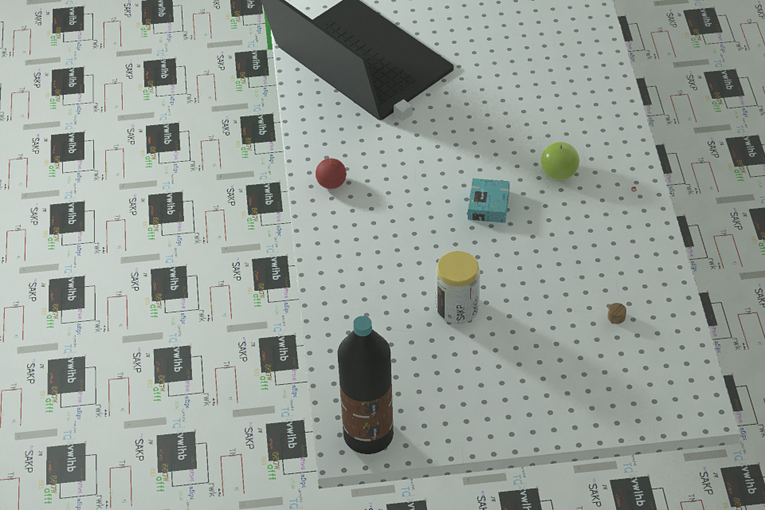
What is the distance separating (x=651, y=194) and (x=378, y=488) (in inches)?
37.02

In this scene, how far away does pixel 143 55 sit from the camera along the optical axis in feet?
15.888

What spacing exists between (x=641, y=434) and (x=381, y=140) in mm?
853

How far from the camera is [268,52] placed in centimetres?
483.9

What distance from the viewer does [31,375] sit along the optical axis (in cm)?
414.7

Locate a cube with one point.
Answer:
(402, 110)

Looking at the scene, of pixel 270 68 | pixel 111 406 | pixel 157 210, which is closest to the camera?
pixel 111 406

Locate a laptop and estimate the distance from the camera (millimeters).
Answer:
(348, 69), 3545 millimeters

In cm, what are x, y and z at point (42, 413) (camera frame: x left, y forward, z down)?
(77.6, 407.5, 36.3)

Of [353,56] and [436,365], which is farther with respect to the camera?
[353,56]

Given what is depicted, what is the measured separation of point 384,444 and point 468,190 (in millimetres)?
628

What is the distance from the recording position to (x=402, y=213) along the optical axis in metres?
3.454

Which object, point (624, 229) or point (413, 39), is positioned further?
point (413, 39)

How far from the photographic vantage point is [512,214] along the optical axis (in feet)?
11.306

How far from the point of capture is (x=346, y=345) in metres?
2.921

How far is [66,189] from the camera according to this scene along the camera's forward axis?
4.528 meters

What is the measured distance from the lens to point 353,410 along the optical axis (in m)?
3.005

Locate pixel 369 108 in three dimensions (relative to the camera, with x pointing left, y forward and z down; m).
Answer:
(0.027, 3.614, -0.296)

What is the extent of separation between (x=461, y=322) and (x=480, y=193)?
0.304 m
